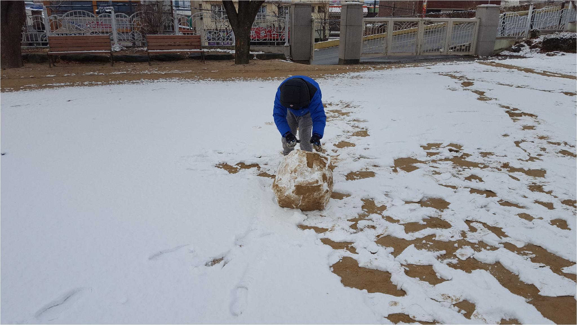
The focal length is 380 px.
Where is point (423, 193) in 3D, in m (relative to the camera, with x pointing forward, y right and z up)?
(3.80, 1.35, -0.31)

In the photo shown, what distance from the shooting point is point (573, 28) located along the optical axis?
15070 mm

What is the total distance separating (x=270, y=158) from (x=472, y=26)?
45.5ft

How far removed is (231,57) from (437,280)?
1211 centimetres

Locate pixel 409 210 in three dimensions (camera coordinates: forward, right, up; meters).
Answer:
(3.47, 1.11, -0.44)

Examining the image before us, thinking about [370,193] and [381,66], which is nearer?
[370,193]

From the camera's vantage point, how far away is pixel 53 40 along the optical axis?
1138 centimetres

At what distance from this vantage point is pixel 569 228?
317 centimetres

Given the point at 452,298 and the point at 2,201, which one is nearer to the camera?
the point at 452,298

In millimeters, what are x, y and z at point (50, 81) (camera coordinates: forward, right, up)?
(9250, -5788, 1973)

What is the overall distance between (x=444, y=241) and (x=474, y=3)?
3320 centimetres

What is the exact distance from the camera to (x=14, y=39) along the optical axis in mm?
10742

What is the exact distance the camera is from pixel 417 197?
371 centimetres

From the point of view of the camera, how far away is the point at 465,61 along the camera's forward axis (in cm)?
1337

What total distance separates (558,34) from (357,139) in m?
13.6

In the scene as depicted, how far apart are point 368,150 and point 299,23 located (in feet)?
35.9

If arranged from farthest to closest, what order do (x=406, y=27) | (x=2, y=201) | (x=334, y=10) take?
1. (x=334, y=10)
2. (x=406, y=27)
3. (x=2, y=201)

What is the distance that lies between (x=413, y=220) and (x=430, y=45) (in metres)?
13.9

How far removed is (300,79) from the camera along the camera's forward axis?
3.68m

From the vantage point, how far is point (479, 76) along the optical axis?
970 cm

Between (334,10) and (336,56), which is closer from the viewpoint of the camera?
(336,56)

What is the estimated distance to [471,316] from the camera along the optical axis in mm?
2252

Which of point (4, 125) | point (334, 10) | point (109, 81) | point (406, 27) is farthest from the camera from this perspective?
point (334, 10)
